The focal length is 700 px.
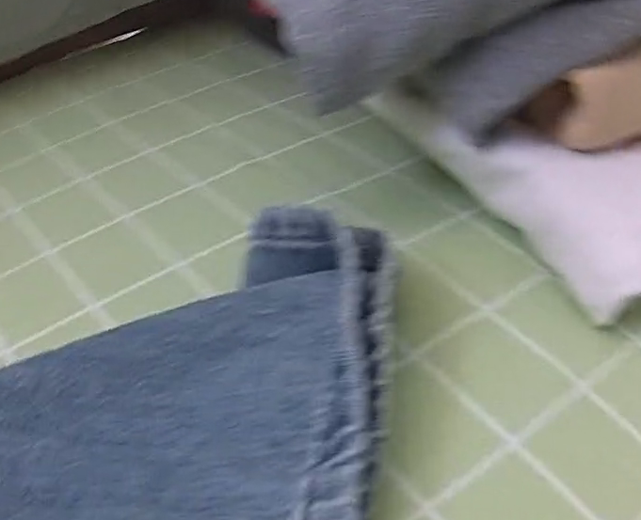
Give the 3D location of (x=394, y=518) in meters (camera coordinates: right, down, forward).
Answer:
(0.022, 0.070, 0.182)

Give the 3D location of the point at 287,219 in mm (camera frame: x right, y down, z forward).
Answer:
(-11, -13, 233)

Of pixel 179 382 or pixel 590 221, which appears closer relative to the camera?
pixel 179 382

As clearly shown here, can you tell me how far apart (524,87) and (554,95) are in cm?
1.7

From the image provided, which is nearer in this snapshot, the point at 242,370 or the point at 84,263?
the point at 242,370

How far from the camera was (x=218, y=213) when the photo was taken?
297mm

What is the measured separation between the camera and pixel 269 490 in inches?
5.96

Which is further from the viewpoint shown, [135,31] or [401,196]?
[135,31]

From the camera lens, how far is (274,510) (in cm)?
14.8

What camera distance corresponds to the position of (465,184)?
299mm

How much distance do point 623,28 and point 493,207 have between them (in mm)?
95

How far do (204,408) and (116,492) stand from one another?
0.031m

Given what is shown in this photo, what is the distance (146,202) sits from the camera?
1.004 ft

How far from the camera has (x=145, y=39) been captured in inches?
18.72

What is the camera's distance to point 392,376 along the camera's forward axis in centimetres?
22.3

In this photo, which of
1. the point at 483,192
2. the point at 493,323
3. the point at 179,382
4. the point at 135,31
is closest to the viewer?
the point at 179,382

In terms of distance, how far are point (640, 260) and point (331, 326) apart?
0.418 feet

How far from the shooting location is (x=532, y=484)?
0.625 feet

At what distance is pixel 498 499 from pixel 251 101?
10.47 inches

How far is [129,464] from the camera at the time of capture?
159mm

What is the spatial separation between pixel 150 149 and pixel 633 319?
0.237 meters

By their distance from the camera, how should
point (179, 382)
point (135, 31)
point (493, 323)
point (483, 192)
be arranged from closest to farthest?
point (179, 382) < point (493, 323) < point (483, 192) < point (135, 31)

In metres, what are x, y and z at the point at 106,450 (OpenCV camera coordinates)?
(-0.053, 0.047, 0.162)
